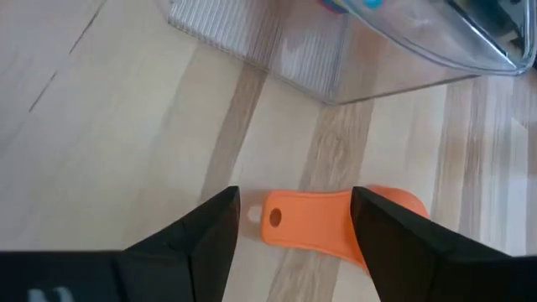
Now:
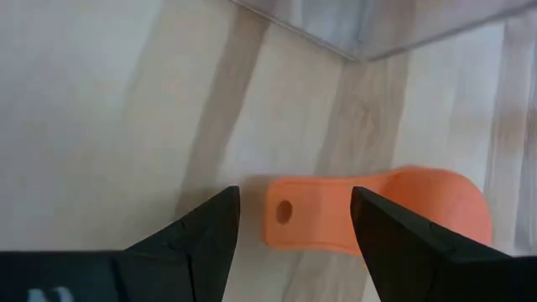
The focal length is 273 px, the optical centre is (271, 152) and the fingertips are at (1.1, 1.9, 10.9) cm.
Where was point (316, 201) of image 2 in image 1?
[300, 210]
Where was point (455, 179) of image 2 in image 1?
[404, 196]
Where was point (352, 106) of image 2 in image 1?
[328, 138]
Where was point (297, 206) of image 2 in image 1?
[285, 214]
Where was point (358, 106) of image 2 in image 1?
[333, 138]
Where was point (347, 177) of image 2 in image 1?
[324, 192]
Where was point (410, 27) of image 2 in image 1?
[374, 80]
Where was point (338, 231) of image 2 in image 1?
[318, 234]
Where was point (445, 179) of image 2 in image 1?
[400, 196]
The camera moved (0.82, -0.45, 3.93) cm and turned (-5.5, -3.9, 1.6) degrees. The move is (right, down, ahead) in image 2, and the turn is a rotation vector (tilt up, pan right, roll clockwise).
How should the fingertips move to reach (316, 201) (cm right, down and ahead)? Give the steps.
Match in image 1: (300, 210)
Lens distortion: small
Corrected for the turn = (300, 210) rotated by (5.5, 3.9, -1.6) degrees = (320, 182)
Parallax in y = 182 - 201 = -19 px
Pixels from centre = 182 - 152 = 30 px
Depth = (focal length × move down - pixels from centre × move ahead) / parallax = (273 × (-0.45) - 30 × 3.93) / (-19) = (-122.85 - 117.9) / (-19) = -240.75 / (-19) = 12.7 cm
Right of the camera = (x - centre x) × depth / focal length = (316 - 271) × 12.7 / 273 = 2.1 cm
Down from the camera = (y - centre y) × depth / focal length = (201 - 152) × 12.7 / 273 = 2.3 cm
Offset = (right, down, depth) - fingertips = (2.1, 2.3, 12.7) - (1.1, 1.9, 10.9) = (1.0, 0.4, 1.8) cm
Between the fingers? no
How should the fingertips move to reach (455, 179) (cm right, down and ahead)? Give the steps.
Match in image 1: (404, 196)
Lens distortion: small
Corrected for the turn = (404, 196) rotated by (5.5, 3.9, -1.6) degrees = (427, 166)
Parallax in x = 427 - 455 = -28 px
Pixels from centre = 427 - 271 = 156 px
Depth = (focal length × move right - pixels from centre × move ahead) / parallax = (273 × 0.82 - 156 × 3.93) / (-28) = (223.86 - 613.08) / (-28) = -389.22 / (-28) = 13.9 cm
Right of the camera = (x - centre x) × depth / focal length = (455 - 271) × 13.9 / 273 = 9.4 cm
Down from the camera = (y - centre y) × depth / focal length = (179 - 152) × 13.9 / 273 = 1.4 cm
Offset = (right, down, depth) - fingertips = (9.4, 1.4, 13.9) - (1.1, 1.9, 10.9) = (8.3, -0.5, 3.0) cm
Between the fingers? no
